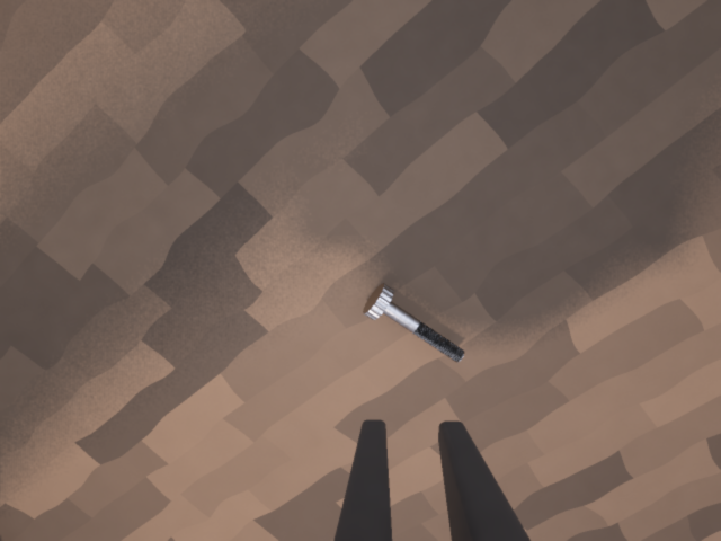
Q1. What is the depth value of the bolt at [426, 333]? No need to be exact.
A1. about 15cm

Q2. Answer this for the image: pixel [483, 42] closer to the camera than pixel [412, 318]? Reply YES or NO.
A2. YES

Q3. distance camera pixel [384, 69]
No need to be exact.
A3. about 13cm

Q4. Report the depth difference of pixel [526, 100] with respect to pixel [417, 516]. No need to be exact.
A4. about -6cm

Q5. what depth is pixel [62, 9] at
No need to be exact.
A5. about 13cm

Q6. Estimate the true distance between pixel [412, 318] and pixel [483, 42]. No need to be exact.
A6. about 8cm

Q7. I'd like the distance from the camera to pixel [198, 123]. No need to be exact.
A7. about 14cm

